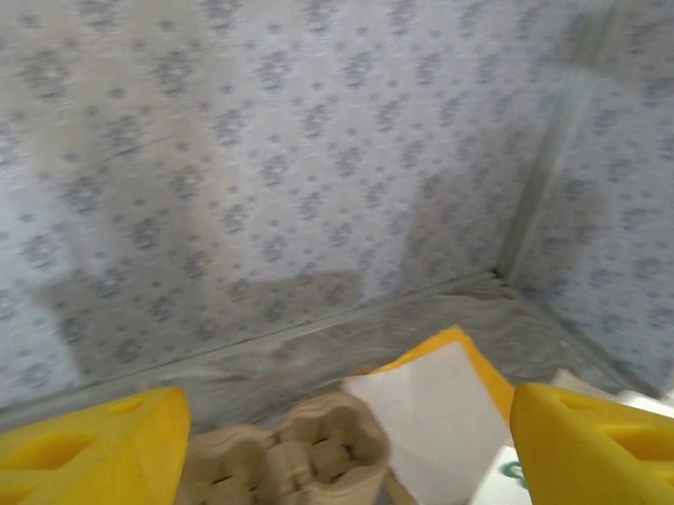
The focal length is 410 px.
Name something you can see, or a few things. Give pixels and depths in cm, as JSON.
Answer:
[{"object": "carrier", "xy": [305, 458], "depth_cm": 40.2}]

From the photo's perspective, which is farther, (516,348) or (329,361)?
(516,348)

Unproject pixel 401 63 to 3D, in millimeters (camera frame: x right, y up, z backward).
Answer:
(82, 262, -567)

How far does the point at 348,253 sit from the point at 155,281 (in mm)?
310

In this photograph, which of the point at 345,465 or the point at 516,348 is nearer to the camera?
the point at 345,465

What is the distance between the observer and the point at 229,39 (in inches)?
17.84

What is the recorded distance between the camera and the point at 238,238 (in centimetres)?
60.0

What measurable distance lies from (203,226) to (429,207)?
0.399m

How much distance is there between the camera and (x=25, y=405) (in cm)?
57.3

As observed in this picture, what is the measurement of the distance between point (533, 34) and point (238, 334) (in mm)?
683

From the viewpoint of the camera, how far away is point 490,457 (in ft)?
1.696

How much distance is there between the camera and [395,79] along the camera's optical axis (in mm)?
577

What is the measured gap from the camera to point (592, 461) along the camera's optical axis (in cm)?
6.3

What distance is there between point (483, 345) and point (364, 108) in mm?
457

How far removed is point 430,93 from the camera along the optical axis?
616 mm

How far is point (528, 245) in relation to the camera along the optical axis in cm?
90.2

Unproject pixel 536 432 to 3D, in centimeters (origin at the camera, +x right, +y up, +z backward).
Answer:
(3.9, -3.6, -8.2)

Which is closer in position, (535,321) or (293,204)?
(293,204)
